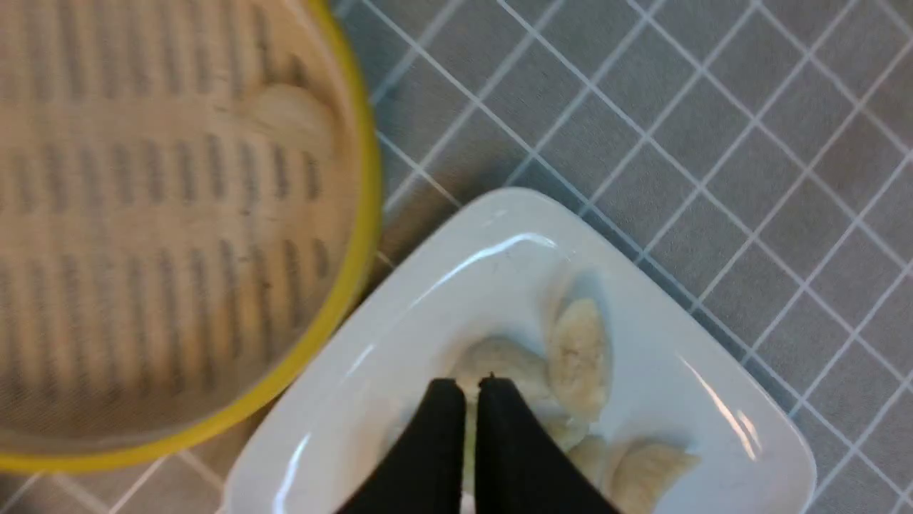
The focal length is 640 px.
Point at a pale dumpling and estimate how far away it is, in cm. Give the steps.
Location: (578, 345)
Endpoints: (575, 300), (582, 419)
Apparent size = sqrt((582 - 575)^2 + (419 - 300)^2) = 119 px
True size: about 5.9 cm
Distance = focal length * true size / apparent size = 640 * 5.9 / 119 = 31.7 cm
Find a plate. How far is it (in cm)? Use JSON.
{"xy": [515, 258], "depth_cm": 32.3}
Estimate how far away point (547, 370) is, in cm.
32.3
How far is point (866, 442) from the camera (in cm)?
35.6
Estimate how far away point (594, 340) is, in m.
0.32
